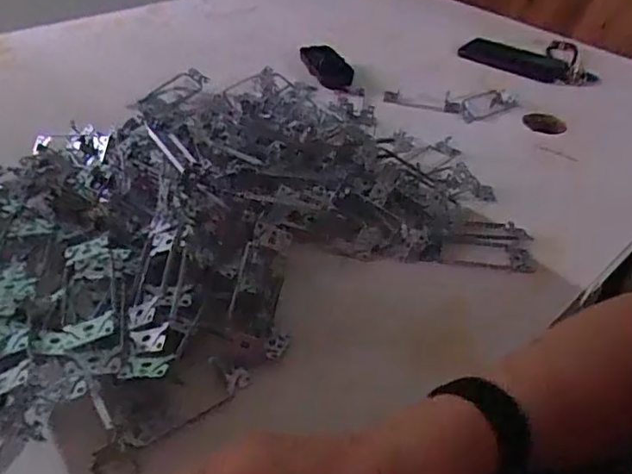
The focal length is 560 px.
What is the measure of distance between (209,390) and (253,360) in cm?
4.0

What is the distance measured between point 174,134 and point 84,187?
102 mm

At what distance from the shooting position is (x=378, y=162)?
58.3 centimetres

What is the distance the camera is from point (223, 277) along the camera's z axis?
17.39 inches

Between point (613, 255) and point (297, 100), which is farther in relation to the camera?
point (297, 100)

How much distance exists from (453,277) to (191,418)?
10.02 inches

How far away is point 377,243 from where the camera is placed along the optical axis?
0.524 metres

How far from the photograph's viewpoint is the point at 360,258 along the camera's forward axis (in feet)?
1.706

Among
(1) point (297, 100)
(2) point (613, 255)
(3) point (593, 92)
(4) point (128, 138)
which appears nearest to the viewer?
(2) point (613, 255)

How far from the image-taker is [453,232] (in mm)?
539

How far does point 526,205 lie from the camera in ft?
2.060

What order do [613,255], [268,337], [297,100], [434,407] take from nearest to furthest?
[434,407] < [268,337] < [613,255] < [297,100]

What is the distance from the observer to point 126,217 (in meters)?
0.499

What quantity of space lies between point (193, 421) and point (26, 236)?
0.216m

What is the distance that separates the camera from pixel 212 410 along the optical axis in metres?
0.396

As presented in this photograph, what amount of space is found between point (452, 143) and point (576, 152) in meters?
0.173

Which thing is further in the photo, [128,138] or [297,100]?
[297,100]

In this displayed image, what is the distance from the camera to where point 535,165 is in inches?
26.87

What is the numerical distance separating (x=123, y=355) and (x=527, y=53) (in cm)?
77.8

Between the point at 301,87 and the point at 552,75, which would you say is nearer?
the point at 301,87

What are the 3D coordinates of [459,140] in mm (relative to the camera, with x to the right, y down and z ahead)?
(177, -119, 682)

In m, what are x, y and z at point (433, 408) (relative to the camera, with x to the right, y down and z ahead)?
(0.064, 0.095, 0.306)

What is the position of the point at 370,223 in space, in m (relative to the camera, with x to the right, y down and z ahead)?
(0.051, -0.013, 0.527)
